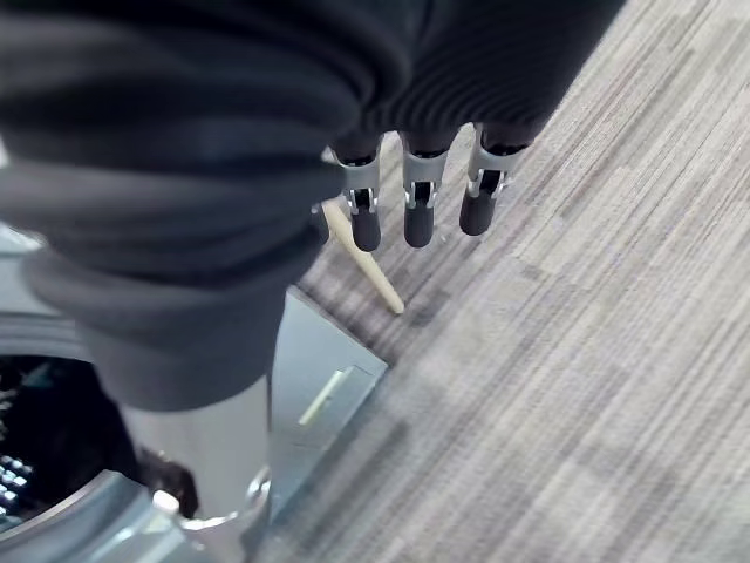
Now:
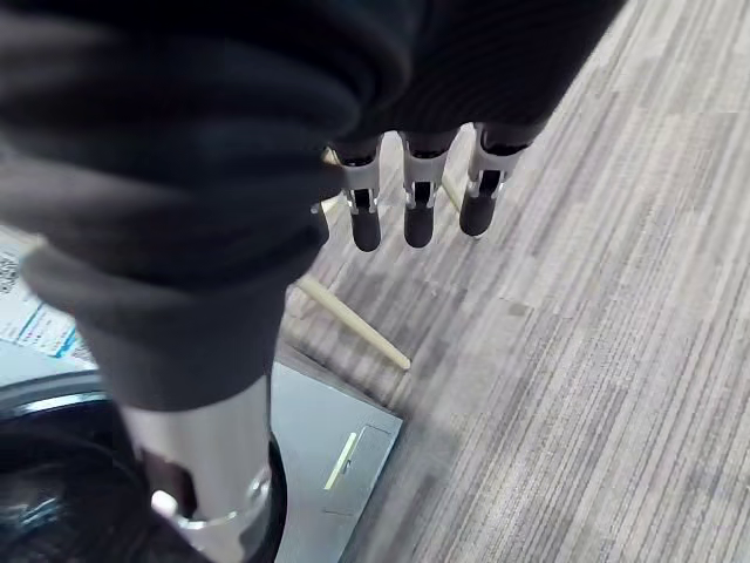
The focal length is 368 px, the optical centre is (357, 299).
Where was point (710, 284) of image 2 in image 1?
[743, 283]
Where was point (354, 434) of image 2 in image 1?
[340, 373]
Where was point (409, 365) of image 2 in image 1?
[402, 309]
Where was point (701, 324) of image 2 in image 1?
[722, 322]
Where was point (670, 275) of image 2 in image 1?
[704, 265]
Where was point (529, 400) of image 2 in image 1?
[524, 366]
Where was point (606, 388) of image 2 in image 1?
[608, 368]
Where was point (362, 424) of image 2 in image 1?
[350, 364]
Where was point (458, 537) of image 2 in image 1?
[423, 484]
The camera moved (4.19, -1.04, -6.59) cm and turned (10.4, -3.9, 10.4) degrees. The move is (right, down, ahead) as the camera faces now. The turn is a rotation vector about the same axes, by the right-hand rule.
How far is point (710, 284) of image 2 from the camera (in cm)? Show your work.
Match in image 1: (743, 283)
Lens distortion: small
With the camera's turn undone = (743, 283) rotated by (-10.4, 3.9, -10.4) degrees = (792, 274)
Disparity in x = 792 - 710 = 82 px
Pixels from centre = 792 - 357 = 435 px
Depth = (focal length × move right - pixels from centre × move ahead) / disparity = (368 × 4.19 - 435 × (-6.59)) / 82 = (1541.92 - (-2866.65)) / 82 = 4408.57 / 82 = 53.8 cm
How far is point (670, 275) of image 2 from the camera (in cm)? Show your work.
Match in image 1: (704, 265)
Lens distortion: small
With the camera's turn undone = (704, 265) rotated by (-10.4, 3.9, -10.4) degrees = (741, 264)
Disparity in x = 741 - 670 = 71 px
Pixels from centre = 741 - 357 = 384 px
Depth = (focal length × move right - pixels from centre × move ahead) / disparity = (368 × 4.19 - 384 × (-6.59)) / 71 = (1541.92 - (-2530.56)) / 71 = 4072.48 / 71 = 57.4 cm
